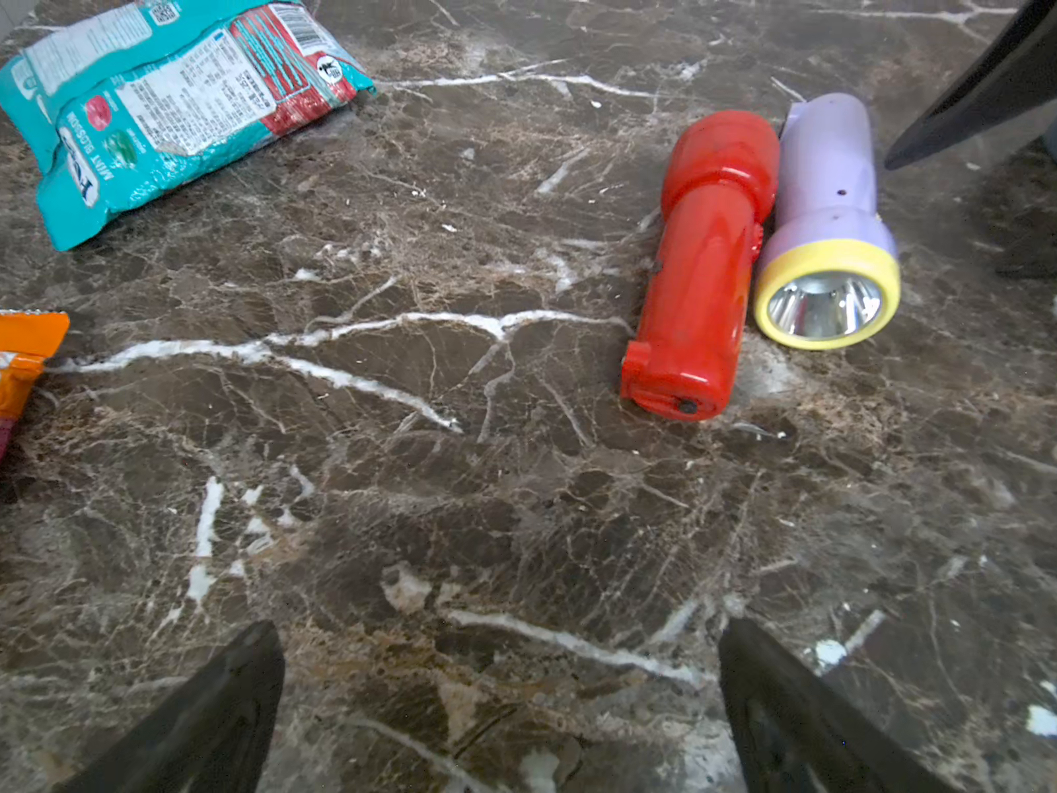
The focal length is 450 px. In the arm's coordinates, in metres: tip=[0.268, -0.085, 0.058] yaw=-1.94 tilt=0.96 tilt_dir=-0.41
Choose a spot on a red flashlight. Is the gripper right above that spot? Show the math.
Red flashlight: pixel (701, 269)
Spot straight below the gripper: (492, 647)
Error right in the picture: about 0.076 m
Error up in the picture: about 0.115 m
Picture right, in the arm's axes = (cos(yaw), sin(yaw)) = (cos(-1.94), sin(-1.94)) = (-0.361, -0.933)
Picture up, in the arm's axes = (-sin(yaw), cos(yaw)) = (0.933, -0.361)
Move = error right * picture right + error up * picture up = 0.076 * (-0.361, -0.933) + 0.115 * (0.933, -0.361) = (0.080, -0.112) m
Target = tip + move = (0.268, -0.085) + (0.080, -0.112) = (0.348, -0.197) m
Distance to move = sqrt(0.080^2 + (-0.112)^2) = 0.138 m
Lined up (within 0.02 m)? 0.138 >= 0.02, so no
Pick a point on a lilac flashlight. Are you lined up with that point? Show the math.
Lilac flashlight: pixel (827, 226)
Spot straight below the gripper: (492, 647)
Error right in the picture: about 0.119 m
Error up in the picture: about 0.125 m
Picture right, in the arm's axes = (cos(yaw), sin(yaw)) = (cos(-1.94), sin(-1.94)) = (-0.361, -0.933)
Picture up, in the arm's axes = (-sin(yaw), cos(yaw)) = (0.933, -0.361)
Move = error right * picture right + error up * picture up = 0.119 * (-0.361, -0.933) + 0.125 * (0.933, -0.361) = (0.074, -0.156) m
Target = tip + move = (0.268, -0.085) + (0.074, -0.156) = (0.342, -0.241) m
Distance to move = sqrt(0.074^2 + (-0.156)^2) = 0.173 m
Lined up (within 0.02 m)? 0.173 >= 0.02, so no
